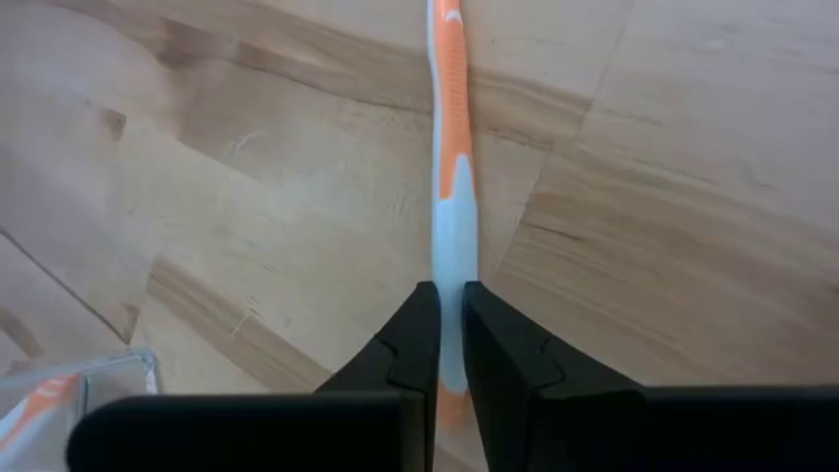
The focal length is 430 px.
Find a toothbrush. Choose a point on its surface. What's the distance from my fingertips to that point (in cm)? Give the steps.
Where the fingertips would meet: at (458, 305), depth ≈ 10.9 cm
Toothbrush: at (452, 168), depth ≈ 11.0 cm
Forward = object depth − fingertip depth = 11.0 − 10.9 = 0.1 cm
Right of the fingertips ≈ -0.1 cm
Down from the fingertips ≈ -3.5 cm
Distance = √(forward² + right² + down²) = √(0.1² + (-0.1)² + (-3.5)²) = 3.5 cm
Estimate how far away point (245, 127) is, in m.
0.140
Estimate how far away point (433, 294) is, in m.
0.097
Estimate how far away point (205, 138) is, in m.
0.146
